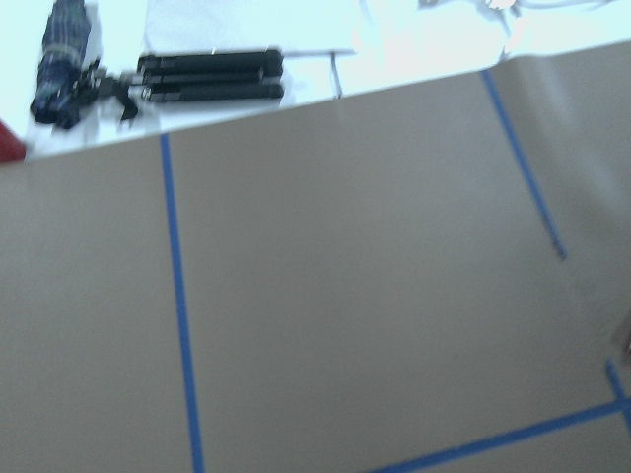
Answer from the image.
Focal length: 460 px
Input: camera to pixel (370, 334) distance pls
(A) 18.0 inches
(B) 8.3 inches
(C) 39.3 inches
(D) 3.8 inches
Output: A
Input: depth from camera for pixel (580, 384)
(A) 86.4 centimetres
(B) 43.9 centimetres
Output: B
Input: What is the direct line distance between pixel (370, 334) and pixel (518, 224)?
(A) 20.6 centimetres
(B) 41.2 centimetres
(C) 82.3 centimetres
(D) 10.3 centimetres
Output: A
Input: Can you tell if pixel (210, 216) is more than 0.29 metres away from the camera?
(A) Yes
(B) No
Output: A
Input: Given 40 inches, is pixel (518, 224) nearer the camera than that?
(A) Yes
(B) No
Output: A
